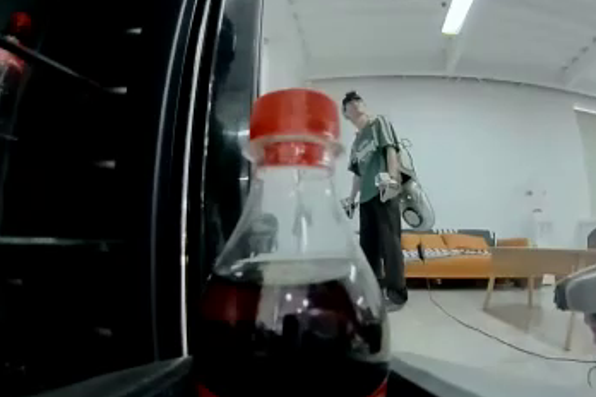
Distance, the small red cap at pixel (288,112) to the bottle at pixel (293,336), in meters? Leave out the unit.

0.086

